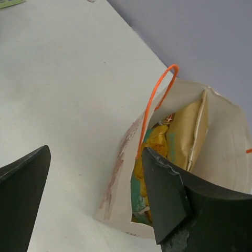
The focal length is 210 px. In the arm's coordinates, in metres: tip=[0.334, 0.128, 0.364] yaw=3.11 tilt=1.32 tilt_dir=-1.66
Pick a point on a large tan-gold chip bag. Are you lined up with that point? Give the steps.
Large tan-gold chip bag: pixel (192, 123)
Spot straight below the gripper: (71, 200)
Gap right in the picture ≈ 0.158 m
Gap up in the picture ≈ 0.087 m
Picture right, in the arm's axes = (cos(yaw), sin(yaw)) = (cos(3.11), sin(3.11)) = (-1.000, 0.032)
Picture up, in the arm's axes = (-sin(yaw), cos(yaw)) = (-0.032, -1.000)
Move = gap right · picture right + gap up · picture up = 0.158 · (-1.000, 0.032) + 0.087 · (-0.032, -1.000) = (-0.161, -0.082) m
Target = tip + move = (0.334, 0.128) + (-0.161, -0.082) = (0.173, 0.046) m
Distance to move = √((-0.161)² + (-0.082)²) = 0.181 m
Lined up (within 0.02 m)? 0.181 ≥ 0.02, so no
